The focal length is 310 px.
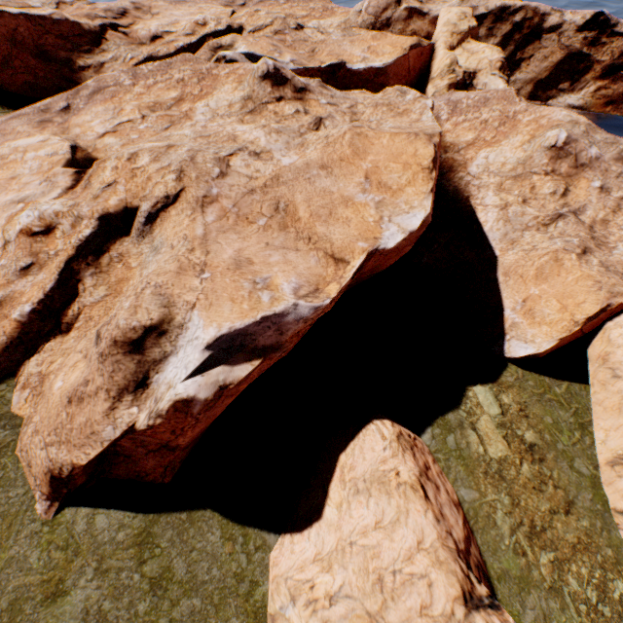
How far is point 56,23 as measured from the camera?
3691cm

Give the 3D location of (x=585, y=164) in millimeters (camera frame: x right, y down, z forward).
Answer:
(23325, -12553, 26516)

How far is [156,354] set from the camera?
514 inches

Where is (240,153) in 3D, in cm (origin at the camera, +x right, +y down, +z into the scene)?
(-497, -1115, 2195)

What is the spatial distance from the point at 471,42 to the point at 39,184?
53.7 meters

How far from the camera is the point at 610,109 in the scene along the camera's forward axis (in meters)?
45.0

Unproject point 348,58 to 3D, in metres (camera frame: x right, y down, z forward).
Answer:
(4.71, -31.73, 39.12)

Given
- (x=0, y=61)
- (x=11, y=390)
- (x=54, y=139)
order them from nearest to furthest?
(x=11, y=390) → (x=54, y=139) → (x=0, y=61)

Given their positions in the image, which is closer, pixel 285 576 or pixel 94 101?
pixel 285 576

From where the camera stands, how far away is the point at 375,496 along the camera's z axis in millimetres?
13805

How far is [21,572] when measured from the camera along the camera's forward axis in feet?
38.1

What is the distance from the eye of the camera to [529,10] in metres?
44.7

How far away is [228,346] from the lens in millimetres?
12938

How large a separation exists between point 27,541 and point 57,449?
3.55 meters

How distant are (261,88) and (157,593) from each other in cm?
3602

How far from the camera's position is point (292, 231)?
1842cm

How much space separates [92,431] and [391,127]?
26.4 m

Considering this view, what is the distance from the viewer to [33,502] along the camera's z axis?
1292cm

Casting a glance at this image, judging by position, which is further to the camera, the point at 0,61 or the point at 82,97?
the point at 0,61

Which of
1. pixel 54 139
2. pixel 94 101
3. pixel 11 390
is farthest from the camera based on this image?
pixel 94 101

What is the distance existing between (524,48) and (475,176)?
34.5 metres

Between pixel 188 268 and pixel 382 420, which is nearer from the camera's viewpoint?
pixel 188 268

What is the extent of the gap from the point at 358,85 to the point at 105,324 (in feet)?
136
